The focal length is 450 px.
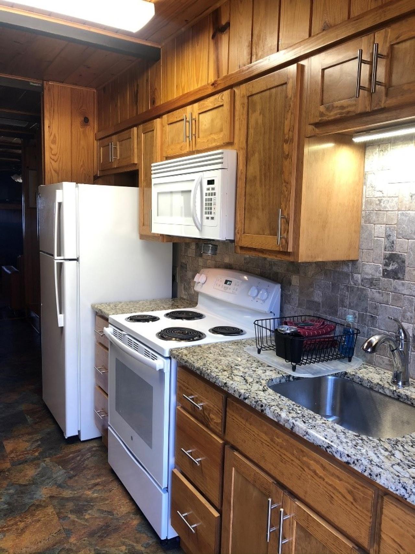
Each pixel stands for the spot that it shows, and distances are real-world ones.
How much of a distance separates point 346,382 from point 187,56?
185 cm

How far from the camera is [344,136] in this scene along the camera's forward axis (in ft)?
5.70

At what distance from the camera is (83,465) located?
8.75 ft

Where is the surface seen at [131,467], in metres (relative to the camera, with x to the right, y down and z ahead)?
(-0.38, 0.96, 2.29)

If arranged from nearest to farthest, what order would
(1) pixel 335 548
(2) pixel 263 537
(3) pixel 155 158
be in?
(1) pixel 335 548
(2) pixel 263 537
(3) pixel 155 158

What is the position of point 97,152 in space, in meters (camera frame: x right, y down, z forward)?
(-0.88, -1.00, 3.64)

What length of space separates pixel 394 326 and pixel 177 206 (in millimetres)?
1252

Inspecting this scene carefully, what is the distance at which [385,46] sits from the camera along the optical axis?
4.50 ft

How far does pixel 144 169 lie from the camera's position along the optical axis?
9.48ft

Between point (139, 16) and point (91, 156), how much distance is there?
1.69 m

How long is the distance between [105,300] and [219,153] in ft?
4.49

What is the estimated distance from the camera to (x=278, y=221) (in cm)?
179

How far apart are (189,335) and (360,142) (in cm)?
112

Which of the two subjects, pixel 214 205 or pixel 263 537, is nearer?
pixel 263 537

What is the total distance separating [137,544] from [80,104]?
3084mm

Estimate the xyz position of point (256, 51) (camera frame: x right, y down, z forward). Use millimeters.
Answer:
(211, -971, 1960)

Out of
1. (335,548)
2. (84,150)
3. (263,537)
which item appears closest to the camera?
(335,548)

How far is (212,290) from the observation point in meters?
2.61

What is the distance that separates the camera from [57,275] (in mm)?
2869

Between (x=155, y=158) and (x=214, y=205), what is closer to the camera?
(x=214, y=205)

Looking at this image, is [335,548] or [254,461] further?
[254,461]

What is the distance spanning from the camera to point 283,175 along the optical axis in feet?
5.76

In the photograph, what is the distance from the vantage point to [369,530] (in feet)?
3.54
